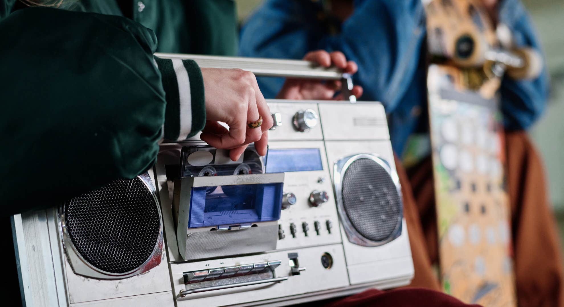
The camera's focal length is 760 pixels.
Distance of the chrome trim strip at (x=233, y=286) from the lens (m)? About 0.860 m.
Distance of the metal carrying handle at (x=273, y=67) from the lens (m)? About 1.010 m.
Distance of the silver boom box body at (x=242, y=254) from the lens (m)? About 0.885 m.
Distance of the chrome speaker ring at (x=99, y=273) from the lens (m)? About 0.801 m.
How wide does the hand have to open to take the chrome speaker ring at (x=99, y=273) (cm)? 10.5 cm
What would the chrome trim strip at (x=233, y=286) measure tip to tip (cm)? Around 12.1 cm long.
